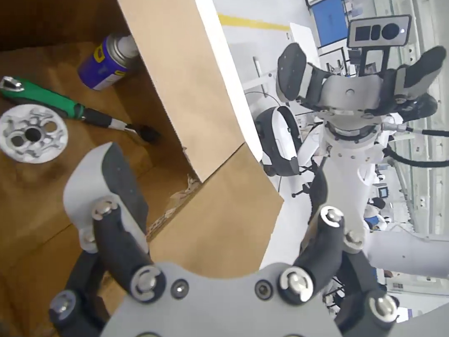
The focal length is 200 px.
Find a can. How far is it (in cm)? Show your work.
Position in the image: (115, 57)
Edges: (96, 48), (125, 75)
Size in pixels = √((125 − 96)² + (75 − 48)²) = 40 px
Real size ≈ 4.6 cm
Depth = focal length × real size / size in pixels = 200 × 4.6 / 40 = 23.0 cm
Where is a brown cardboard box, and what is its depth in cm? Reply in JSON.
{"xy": [34, 1], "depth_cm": 17.3}
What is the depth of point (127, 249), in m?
0.067
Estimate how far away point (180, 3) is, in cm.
23.5
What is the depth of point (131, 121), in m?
0.333
